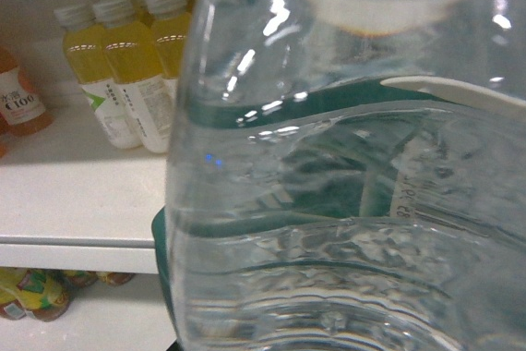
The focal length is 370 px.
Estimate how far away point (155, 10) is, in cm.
37.7
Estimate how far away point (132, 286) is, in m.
0.69
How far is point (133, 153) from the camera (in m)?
0.49
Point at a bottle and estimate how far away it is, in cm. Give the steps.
Pixel: (83, 50)
Opposite edges: (72, 6), (118, 147)
Span in the image = √((118 − 72)² + (147 − 6)²) = 148 px
Real span ≈ 17.5 cm
Distance = focal length × real span ÷ span in the image = 370 × 17.5 ÷ 148 = 43.8 cm
